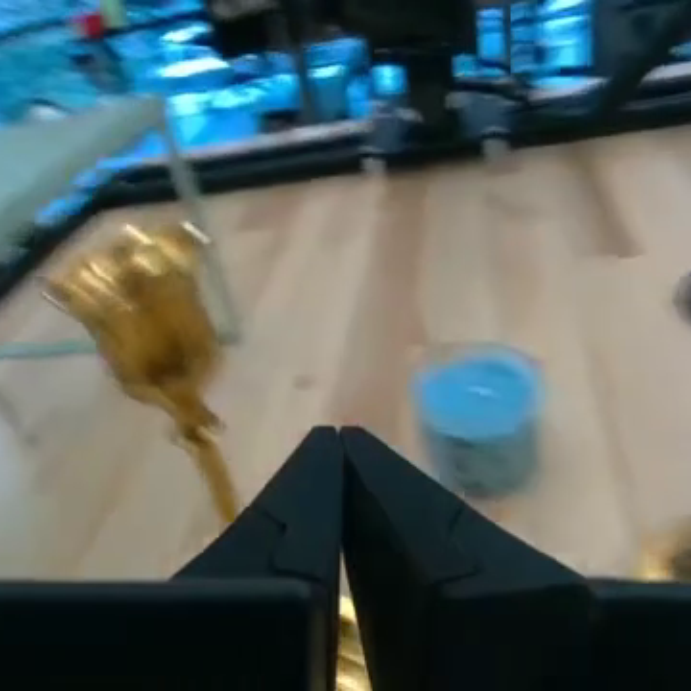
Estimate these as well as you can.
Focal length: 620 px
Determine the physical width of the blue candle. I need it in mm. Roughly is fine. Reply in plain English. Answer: The estimated width of the blue candle is 43 millimetres.
